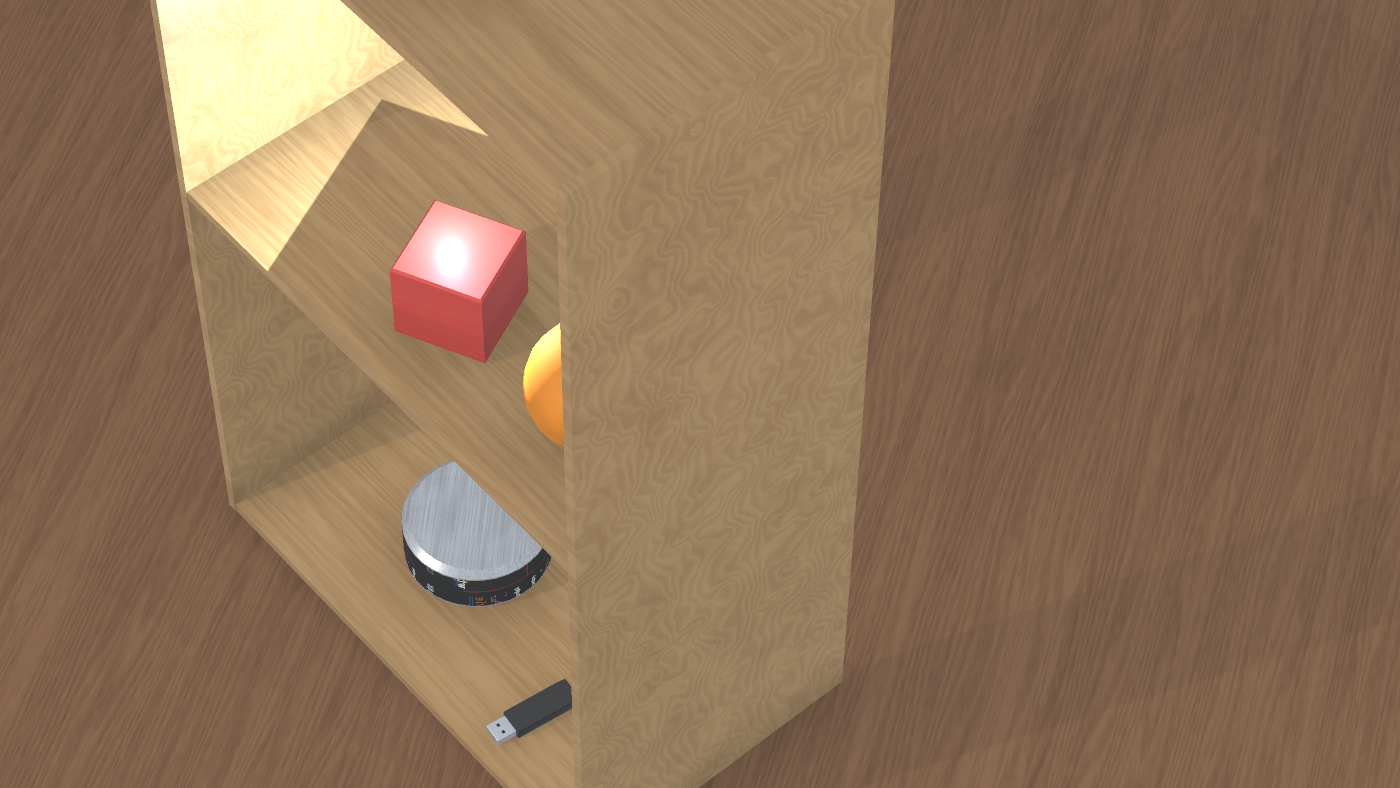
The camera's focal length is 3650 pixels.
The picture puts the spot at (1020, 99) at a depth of 2.30 m.
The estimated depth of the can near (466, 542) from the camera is 2.04 m.
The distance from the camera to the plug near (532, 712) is 2.01 m.
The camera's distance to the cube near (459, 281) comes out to 1.78 m.
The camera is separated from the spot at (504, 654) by 2.04 m.
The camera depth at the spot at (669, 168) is 1.56 m.
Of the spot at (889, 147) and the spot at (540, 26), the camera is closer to the spot at (540, 26).
